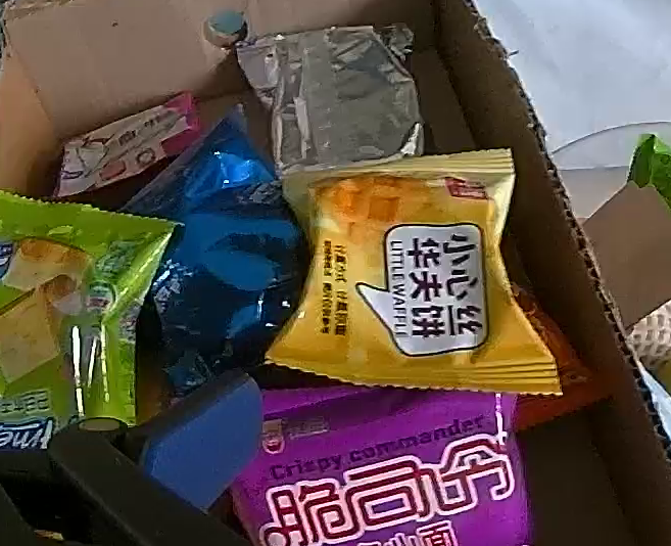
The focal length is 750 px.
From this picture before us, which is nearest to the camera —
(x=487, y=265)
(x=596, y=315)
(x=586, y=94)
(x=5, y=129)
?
(x=487, y=265)

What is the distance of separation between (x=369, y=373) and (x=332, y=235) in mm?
38

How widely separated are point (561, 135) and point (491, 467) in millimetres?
448

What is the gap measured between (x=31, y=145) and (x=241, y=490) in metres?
0.185

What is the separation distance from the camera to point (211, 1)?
0.987 ft

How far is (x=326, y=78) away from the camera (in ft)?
0.964

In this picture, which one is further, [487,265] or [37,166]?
[37,166]

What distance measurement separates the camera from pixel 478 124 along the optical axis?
0.291 m

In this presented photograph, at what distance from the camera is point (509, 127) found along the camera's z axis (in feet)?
0.848

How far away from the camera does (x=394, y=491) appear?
0.188 m

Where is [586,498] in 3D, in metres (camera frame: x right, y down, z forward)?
(0.079, 0.075, 0.231)

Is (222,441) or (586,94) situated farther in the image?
(586,94)

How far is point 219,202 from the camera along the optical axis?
21.7cm

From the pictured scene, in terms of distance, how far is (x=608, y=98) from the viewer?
54.5 cm

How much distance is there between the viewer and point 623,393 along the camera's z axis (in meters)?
0.203

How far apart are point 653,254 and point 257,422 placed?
0.362 m

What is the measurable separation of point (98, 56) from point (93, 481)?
26.4 centimetres

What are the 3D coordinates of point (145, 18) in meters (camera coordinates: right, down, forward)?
(-0.083, -0.103, 0.300)

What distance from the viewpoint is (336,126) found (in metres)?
0.282

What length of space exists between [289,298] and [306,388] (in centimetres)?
2.5

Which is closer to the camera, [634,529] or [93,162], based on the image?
[634,529]

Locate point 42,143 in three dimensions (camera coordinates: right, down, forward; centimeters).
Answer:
(-13.1, -5.2, 31.3)

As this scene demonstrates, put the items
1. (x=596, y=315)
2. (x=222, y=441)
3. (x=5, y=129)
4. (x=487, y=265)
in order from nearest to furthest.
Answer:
1. (x=222, y=441)
2. (x=487, y=265)
3. (x=596, y=315)
4. (x=5, y=129)
